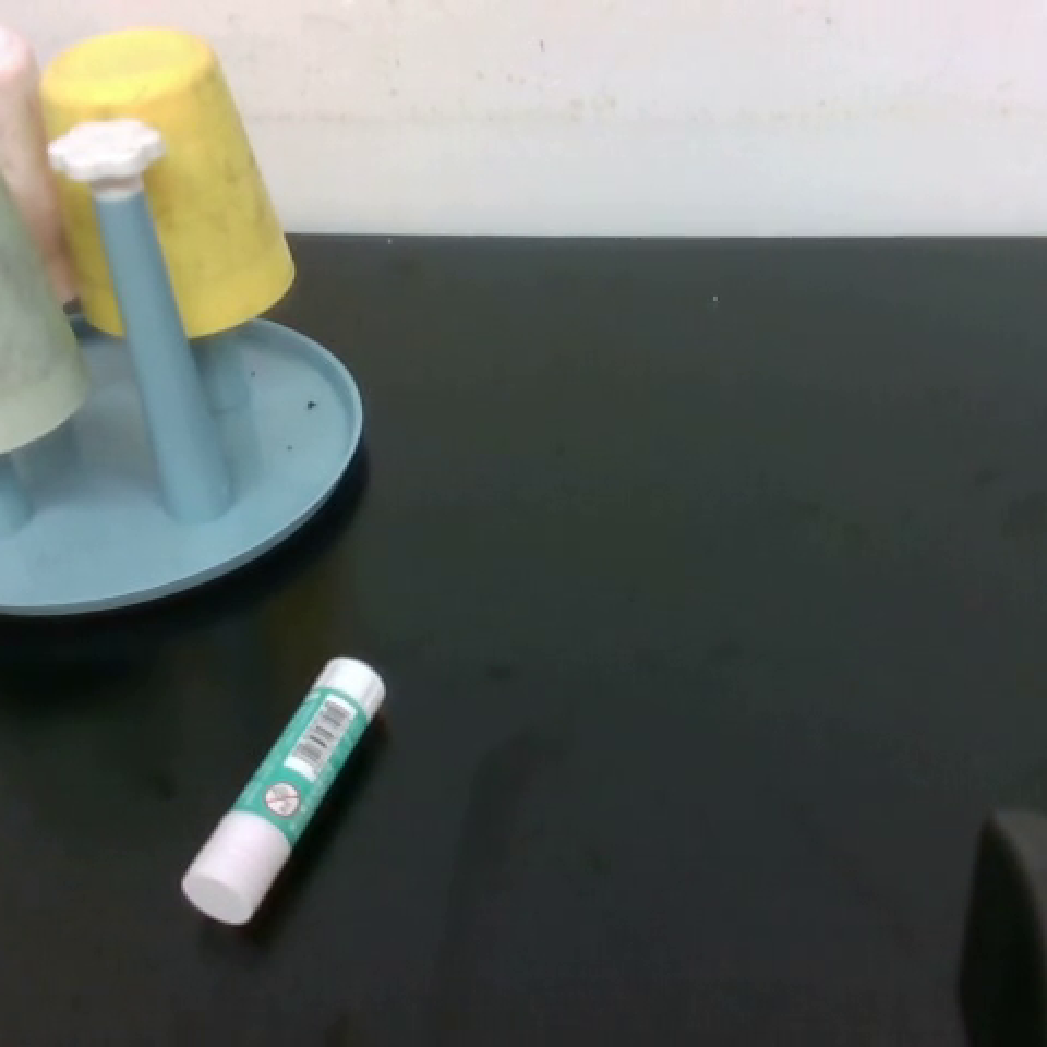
open gripper how much for the glue stick, in cm? Digits only.
Answer:
1.8
how long the glue stick is, in cm? Digits only.
Answer:
8.4
